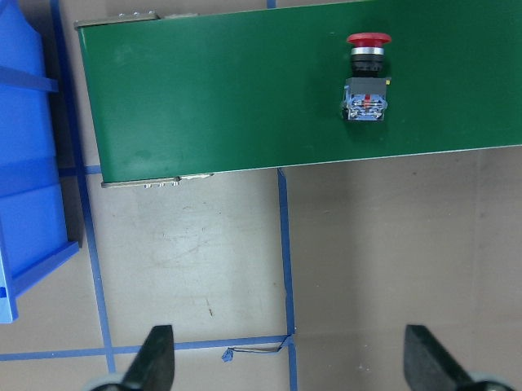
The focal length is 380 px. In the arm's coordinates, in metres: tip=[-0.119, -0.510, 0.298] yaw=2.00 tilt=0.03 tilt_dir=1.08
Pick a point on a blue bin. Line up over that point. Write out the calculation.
Blue bin: pixel (35, 246)
Going straight down, the gripper lands at: (270, 209)
Error right in the image: about -0.247 m
Error up in the image: about -0.021 m
Image right, in the arm's axes = (cos(yaw), sin(yaw)) = (cos(2.00), sin(2.00)) = (-0.416, 0.909)
Image up, in the arm's axes = (-sin(yaw), cos(yaw)) = (-0.909, -0.416)
Move = error right * image right + error up * image up = -0.247 * (-0.416, 0.909) + (-0.021) * (-0.909, -0.416) = (0.122, -0.216) m
Target = tip + move = (-0.119, -0.510) + (0.122, -0.216) = (0.003, -0.726) m
Length of the move = sqrt(0.122^2 + (-0.216)^2) = 0.248 m
Already lined up (within 0.02 m)? 0.248 >= 0.02, so no
